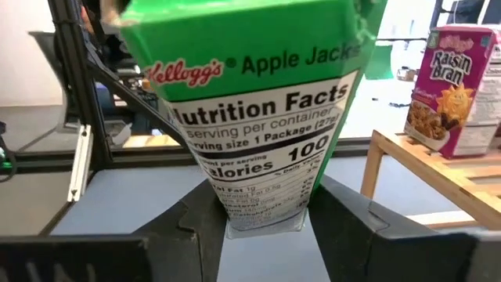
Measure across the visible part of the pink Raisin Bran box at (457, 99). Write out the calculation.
Real span: about 12.4 cm
Edges: (444, 157), (474, 26)
Apparent span = sqrt((474 - 444)^2 + (157 - 26)^2) = 134 px
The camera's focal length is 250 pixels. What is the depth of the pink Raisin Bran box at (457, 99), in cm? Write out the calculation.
Depth = focal length * real span / apparent span = 250 * 12.4 / 134 = 23.1 cm
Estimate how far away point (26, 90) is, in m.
3.335
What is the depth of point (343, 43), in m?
0.044
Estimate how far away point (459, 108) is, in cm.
23.9
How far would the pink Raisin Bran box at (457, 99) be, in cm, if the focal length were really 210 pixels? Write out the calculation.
Depth = focal length * real span / apparent span = 210 * 12.4 / 134 = 19.4 cm
